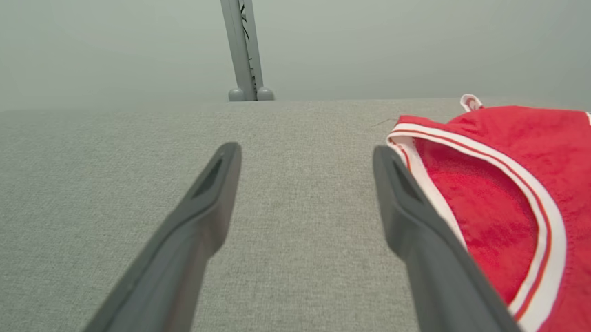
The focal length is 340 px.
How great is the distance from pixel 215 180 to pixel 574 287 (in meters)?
0.215

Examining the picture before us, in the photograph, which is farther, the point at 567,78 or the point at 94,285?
the point at 567,78

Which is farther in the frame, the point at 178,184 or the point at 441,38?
the point at 441,38

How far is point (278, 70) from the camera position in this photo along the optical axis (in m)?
0.756

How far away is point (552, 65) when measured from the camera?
65.6 centimetres

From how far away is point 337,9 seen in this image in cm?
65.2

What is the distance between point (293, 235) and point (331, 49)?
0.536 m

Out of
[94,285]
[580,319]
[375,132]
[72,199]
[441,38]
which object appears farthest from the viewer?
[441,38]

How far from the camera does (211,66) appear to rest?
774 millimetres

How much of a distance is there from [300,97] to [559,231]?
645 mm

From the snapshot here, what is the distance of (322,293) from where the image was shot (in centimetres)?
23.9

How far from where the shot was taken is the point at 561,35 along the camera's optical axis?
0.617 meters

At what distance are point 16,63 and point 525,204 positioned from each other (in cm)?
109.3

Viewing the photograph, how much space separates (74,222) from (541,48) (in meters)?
0.824

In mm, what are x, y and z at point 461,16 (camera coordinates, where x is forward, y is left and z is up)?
(625, -329, 295)

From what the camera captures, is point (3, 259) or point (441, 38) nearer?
point (3, 259)

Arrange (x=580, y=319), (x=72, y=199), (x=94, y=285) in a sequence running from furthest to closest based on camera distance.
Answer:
(x=72, y=199) → (x=94, y=285) → (x=580, y=319)

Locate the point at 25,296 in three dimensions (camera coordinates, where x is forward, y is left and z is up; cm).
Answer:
(25.8, 19.8, -9.6)

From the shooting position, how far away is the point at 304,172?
334mm

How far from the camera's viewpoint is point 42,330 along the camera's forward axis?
239mm

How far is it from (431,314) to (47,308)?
0.281 m

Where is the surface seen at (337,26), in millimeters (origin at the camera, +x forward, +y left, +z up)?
(674, -86, 290)

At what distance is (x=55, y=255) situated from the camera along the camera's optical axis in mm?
284
